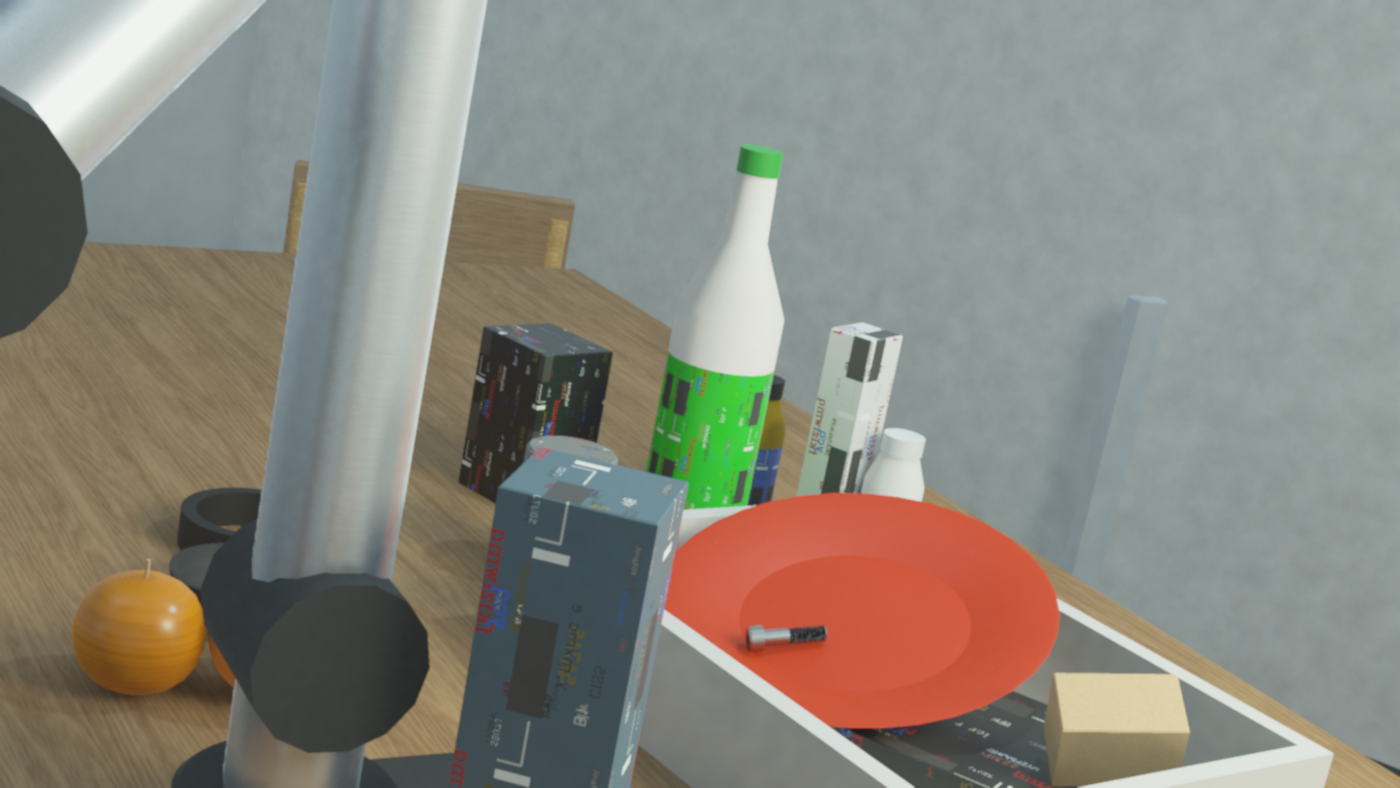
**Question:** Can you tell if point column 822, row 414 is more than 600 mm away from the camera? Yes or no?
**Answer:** yes

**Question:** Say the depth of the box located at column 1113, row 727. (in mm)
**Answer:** That's 1101 mm.

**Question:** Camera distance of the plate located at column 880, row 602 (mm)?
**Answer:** The camera is 1263 mm from the plate located at column 880, row 602.

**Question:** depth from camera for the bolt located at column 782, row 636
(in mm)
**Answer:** It's roughly 1217 mm from the lens.

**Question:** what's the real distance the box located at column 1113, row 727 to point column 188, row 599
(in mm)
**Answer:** The distance is about 504 mm.

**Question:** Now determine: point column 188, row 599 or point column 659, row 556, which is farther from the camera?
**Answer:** Point column 188, row 599 is farther.

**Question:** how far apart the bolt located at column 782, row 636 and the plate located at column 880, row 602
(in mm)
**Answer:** Close to 79 mm.

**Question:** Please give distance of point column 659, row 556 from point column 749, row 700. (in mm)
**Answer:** My estimate is 210 mm.

